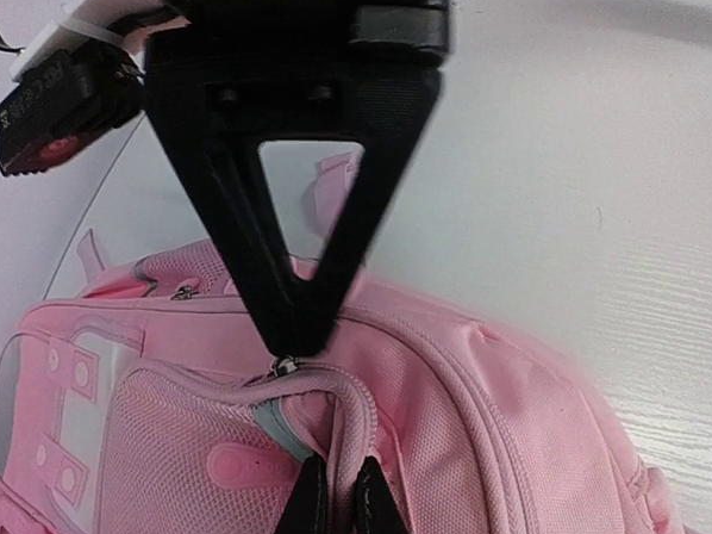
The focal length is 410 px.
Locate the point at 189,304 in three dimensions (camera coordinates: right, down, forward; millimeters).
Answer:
(-85, 19, 196)

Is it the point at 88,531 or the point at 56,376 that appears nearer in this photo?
the point at 88,531

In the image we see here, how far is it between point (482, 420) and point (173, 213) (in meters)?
0.351

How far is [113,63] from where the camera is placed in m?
0.095

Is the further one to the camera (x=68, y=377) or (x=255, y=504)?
(x=68, y=377)

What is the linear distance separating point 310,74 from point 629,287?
0.656 ft

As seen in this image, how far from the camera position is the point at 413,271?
0.243 metres

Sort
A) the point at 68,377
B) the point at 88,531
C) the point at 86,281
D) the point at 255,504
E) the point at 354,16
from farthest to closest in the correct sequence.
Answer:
the point at 86,281, the point at 68,377, the point at 88,531, the point at 255,504, the point at 354,16

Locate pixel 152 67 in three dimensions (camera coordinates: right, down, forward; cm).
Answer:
(-4.4, -4.3, 7.3)

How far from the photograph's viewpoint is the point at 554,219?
0.220m

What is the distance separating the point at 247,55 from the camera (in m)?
0.073

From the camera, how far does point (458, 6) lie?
335mm

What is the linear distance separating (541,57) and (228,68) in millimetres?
292

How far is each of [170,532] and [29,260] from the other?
0.515 m

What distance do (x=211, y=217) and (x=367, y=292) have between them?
0.513 feet

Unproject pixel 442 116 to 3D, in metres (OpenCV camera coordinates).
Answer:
(0.065, -0.112, 0.284)

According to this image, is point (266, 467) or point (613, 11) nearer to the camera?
point (266, 467)

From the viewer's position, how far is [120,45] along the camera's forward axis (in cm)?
9.6

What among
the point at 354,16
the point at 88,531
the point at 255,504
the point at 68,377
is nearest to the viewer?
the point at 354,16

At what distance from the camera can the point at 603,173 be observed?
21.7cm

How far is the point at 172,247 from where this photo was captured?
1.135 ft

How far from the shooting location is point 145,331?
18.8cm

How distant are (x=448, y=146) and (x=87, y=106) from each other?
0.761ft
